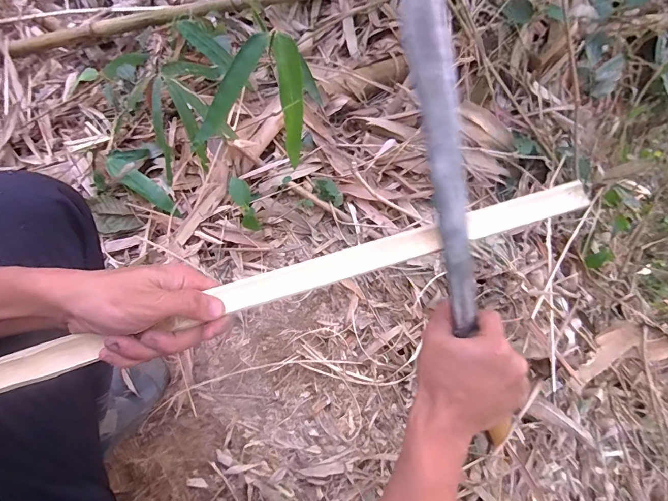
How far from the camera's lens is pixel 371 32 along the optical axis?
3.658 ft

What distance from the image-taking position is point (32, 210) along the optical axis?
359mm

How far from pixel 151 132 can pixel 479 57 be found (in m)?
0.803

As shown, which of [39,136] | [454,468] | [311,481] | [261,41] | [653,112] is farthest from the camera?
[653,112]

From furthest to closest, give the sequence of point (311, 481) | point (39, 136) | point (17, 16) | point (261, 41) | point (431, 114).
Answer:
point (17, 16)
point (39, 136)
point (311, 481)
point (261, 41)
point (431, 114)

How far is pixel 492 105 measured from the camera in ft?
3.309

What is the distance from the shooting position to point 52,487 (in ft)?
1.285

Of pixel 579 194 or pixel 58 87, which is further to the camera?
pixel 58 87

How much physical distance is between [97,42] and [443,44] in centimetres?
108.3

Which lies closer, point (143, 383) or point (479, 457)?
point (143, 383)

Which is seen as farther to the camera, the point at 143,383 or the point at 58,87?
the point at 58,87

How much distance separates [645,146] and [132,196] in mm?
2567

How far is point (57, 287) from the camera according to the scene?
0.280 m

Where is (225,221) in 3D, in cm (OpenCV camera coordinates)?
(-23.2, -6.2, 79.8)

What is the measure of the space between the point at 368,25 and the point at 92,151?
0.824 metres

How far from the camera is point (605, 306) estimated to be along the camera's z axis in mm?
1320

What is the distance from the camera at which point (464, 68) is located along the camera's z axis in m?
0.918

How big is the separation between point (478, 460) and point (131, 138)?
1003 mm

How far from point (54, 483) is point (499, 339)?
1.571 feet

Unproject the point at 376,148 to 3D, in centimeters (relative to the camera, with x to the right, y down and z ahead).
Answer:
(10.3, -25.0, 93.4)

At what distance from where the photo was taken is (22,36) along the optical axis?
40.47 inches

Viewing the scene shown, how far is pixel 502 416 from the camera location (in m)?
0.346

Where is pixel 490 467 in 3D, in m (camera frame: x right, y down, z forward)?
(0.290, 0.405, 0.717)
